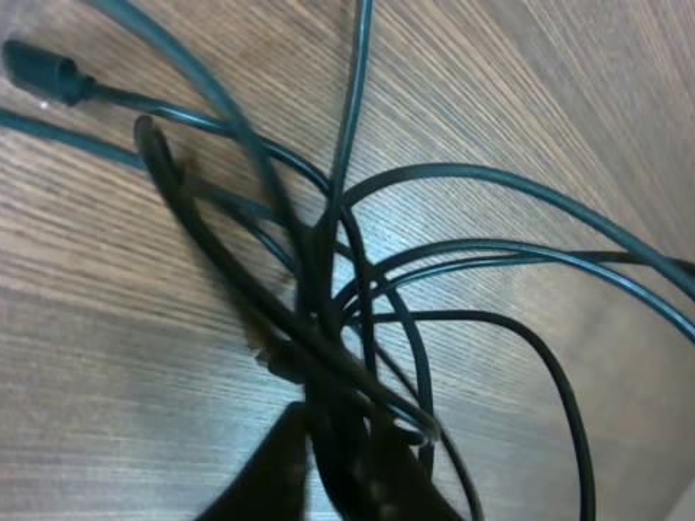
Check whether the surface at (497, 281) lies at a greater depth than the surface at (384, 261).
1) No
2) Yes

2

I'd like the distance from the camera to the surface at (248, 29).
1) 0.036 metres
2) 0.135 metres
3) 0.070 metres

2

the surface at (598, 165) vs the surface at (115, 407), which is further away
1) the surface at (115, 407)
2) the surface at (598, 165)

2

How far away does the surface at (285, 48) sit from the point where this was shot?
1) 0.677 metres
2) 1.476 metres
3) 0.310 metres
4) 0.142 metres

4

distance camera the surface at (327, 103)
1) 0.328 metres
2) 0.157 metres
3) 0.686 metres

2

